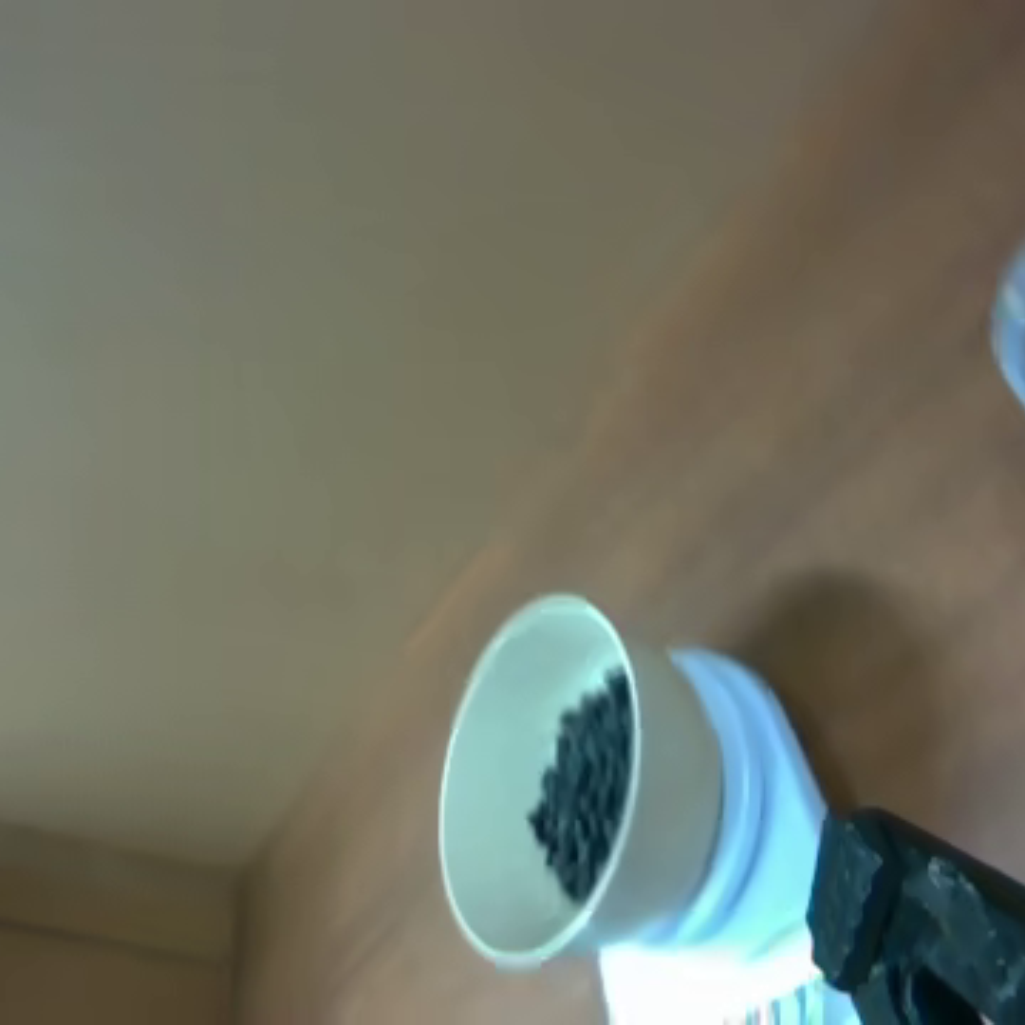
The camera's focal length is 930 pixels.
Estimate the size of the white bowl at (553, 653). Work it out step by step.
True size ≈ 15.3 cm
Edges: (580, 599), (580, 949)
Apparent size = 949 − 599 = 350 px
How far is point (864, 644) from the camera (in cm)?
40.6
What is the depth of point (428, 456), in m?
0.73
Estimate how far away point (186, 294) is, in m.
0.62
